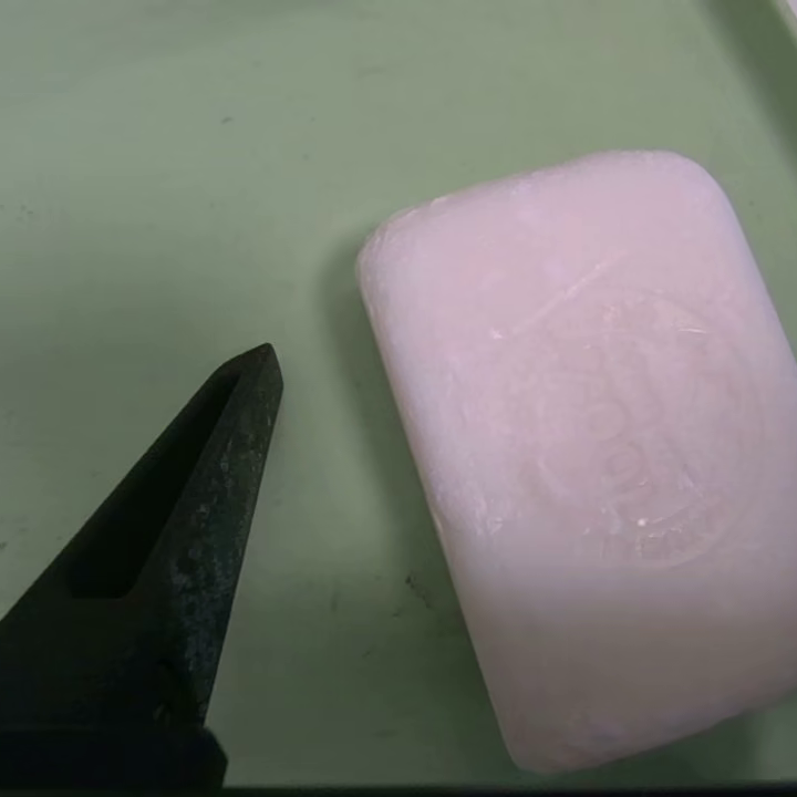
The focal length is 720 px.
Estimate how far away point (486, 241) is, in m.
0.102
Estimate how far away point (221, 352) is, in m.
0.123
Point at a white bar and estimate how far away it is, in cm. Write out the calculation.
Location: (613, 454)
Edge pixels: (534, 171), (711, 726)
Apparent span = sqrt((711 - 534)^2 + (726 - 171)^2) = 583 px
Real span ≈ 8.1 cm
Depth = focal length * real span / apparent span = 720 * 8.1 / 583 = 10.0 cm
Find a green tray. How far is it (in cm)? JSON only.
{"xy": [10, 221], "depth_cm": 12.4}
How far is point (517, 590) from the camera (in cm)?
9.6
